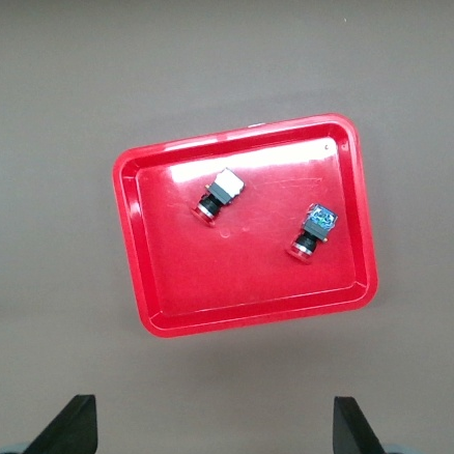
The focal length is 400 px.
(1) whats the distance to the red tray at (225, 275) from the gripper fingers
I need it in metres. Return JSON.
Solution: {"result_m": 0.413}
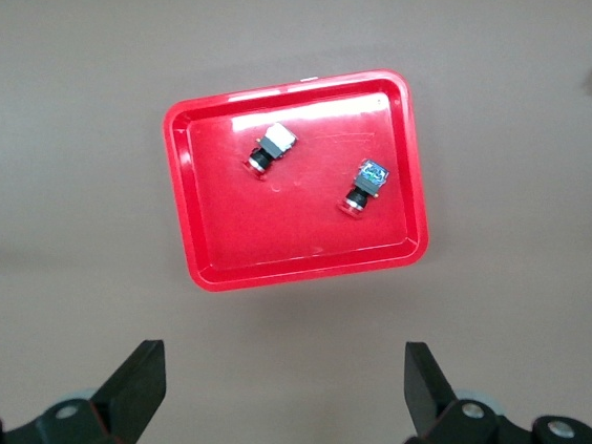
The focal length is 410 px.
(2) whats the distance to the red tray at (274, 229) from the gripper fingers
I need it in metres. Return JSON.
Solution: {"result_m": 0.417}
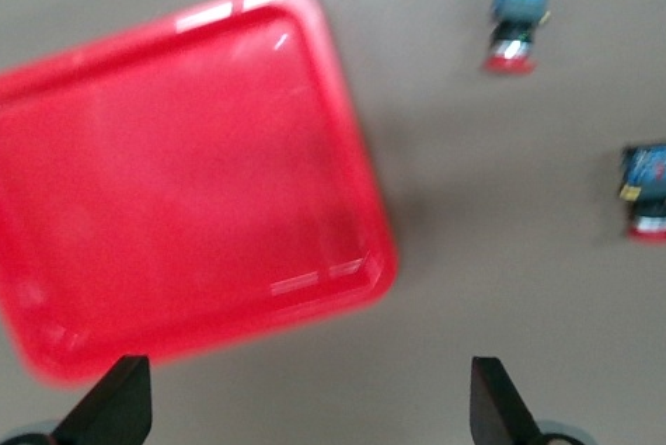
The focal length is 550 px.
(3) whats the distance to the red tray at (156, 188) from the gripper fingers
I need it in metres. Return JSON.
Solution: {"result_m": 0.331}
